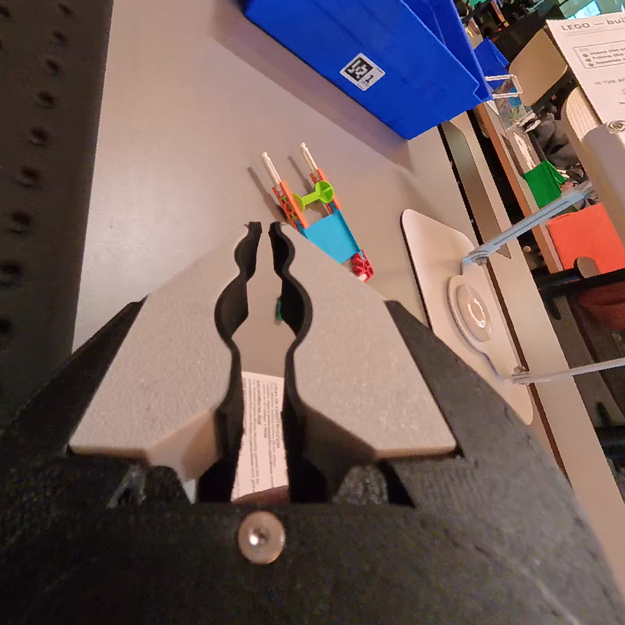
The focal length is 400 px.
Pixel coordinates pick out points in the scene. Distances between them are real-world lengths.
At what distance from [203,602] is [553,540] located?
4.6 centimetres

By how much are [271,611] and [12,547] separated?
35 millimetres

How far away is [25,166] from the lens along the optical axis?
0.473ft

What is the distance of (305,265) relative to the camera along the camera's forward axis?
0.108m

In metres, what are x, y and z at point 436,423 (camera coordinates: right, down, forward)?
(0.020, 0.018, 0.074)

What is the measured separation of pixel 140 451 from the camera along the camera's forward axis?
0.063m

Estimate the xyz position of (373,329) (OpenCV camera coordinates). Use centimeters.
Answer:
(1.2, 0.2, 9.0)

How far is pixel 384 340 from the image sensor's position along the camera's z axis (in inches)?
3.46

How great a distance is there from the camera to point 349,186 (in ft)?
1.203

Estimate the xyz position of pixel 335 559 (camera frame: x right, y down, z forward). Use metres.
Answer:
(0.002, 0.029, 0.052)

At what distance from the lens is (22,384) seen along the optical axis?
5.08 inches

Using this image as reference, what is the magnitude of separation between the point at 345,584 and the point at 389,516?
10 mm

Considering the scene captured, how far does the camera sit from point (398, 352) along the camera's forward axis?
0.280 ft

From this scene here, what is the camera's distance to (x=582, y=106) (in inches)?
14.19

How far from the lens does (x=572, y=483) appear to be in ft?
1.624
